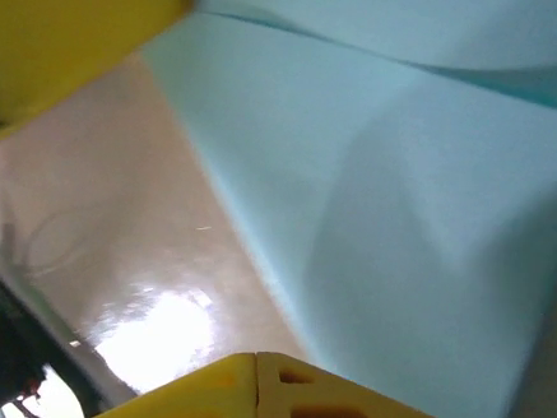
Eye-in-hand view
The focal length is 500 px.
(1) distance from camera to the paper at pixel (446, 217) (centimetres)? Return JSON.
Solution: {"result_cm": 7.2}
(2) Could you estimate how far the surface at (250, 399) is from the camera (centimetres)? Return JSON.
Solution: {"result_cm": 7.3}
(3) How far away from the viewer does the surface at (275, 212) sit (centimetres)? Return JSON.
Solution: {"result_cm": 9.7}
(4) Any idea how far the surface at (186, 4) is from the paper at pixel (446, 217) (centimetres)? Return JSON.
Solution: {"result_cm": 5.6}
